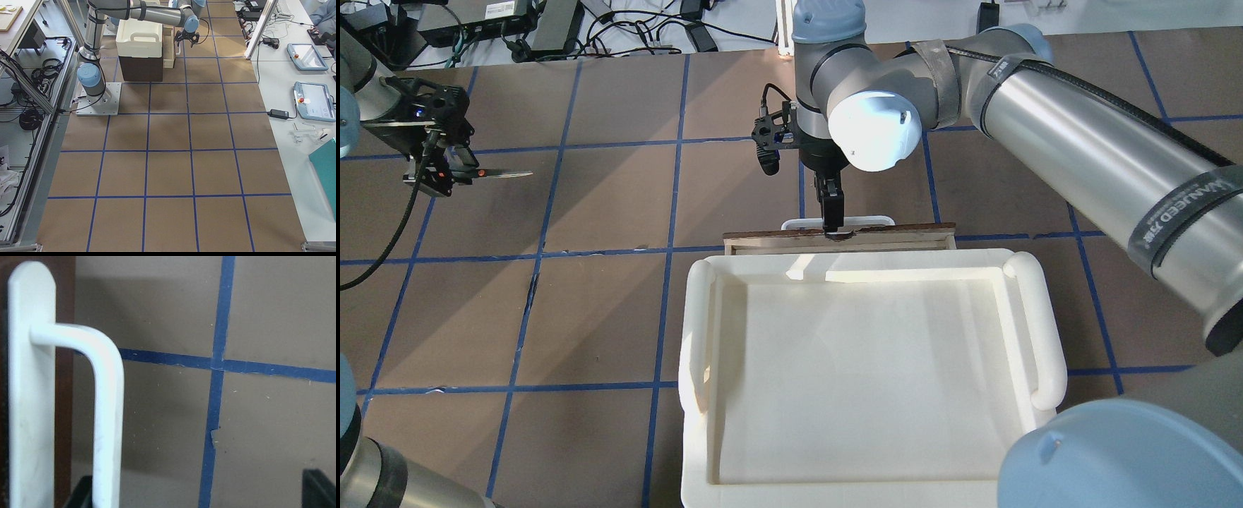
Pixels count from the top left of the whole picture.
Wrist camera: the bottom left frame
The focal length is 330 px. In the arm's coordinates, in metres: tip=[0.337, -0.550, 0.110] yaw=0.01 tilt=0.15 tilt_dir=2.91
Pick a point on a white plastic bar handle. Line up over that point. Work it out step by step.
White plastic bar handle: pixel (107, 422)
Going straight down, the gripper lands at: (210, 419)
Offset right in the picture ~ -0.031 m
Offset up in the picture ~ 0.037 m
Picture right, in the arm's axes = (cos(yaw), sin(yaw)) = (cos(0.01), sin(0.01)) = (1.000, 0.010)
Picture up, in the arm's axes = (-sin(yaw), cos(yaw)) = (-0.010, 1.000)
Move = offset right * picture right + offset up * picture up = -0.031 * (1.000, 0.010) + 0.037 * (-0.010, 1.000) = (-0.031, 0.037) m
Target = tip + move = (0.337, -0.550) + (-0.031, 0.037) = (0.306, -0.513) m
Length of the move = sqrt((-0.031)**2 + 0.037**2) = 0.048 m
Lined up already (within 0.02 m)? 0.048 >= 0.02, so no
